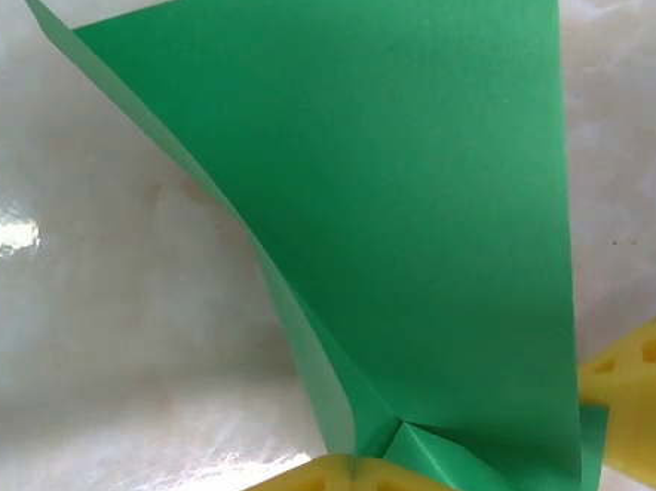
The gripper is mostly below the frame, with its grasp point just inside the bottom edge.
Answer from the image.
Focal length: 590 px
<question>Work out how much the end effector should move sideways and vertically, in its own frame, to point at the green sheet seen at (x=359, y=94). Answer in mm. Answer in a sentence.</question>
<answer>The sideways and vertical offset from the gripper's axis to the green sheet seen at (x=359, y=94) is 1 millimeter right and 58 millimeters up.</answer>
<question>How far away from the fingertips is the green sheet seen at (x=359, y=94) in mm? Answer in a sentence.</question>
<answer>The separation between the fingertips and the green sheet seen at (x=359, y=94) measures 61 millimeters.</answer>
